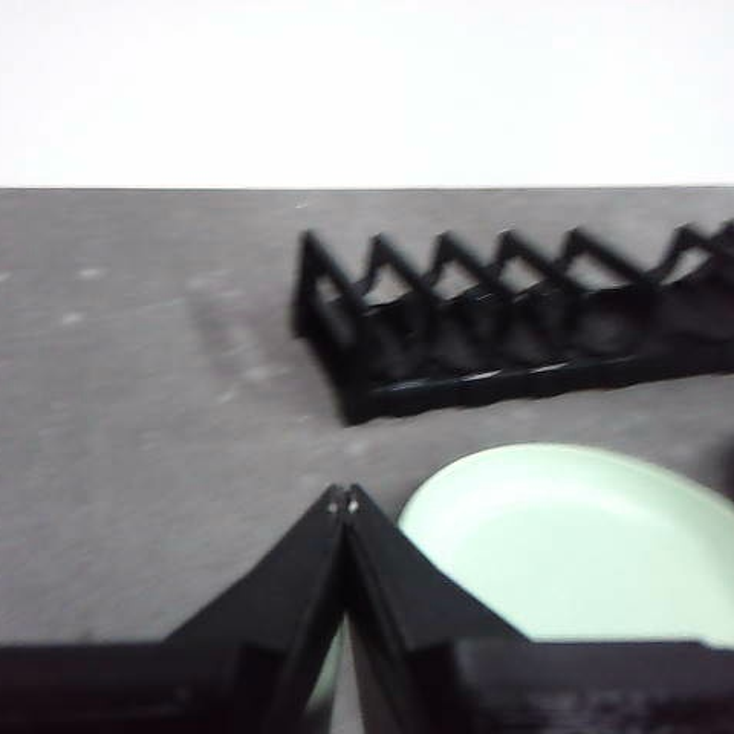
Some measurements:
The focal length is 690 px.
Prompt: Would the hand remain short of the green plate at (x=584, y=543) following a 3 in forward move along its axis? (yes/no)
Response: yes

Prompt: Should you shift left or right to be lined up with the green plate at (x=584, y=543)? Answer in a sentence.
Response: Relative to my fingers, the green plate at (x=584, y=543) is on my right.

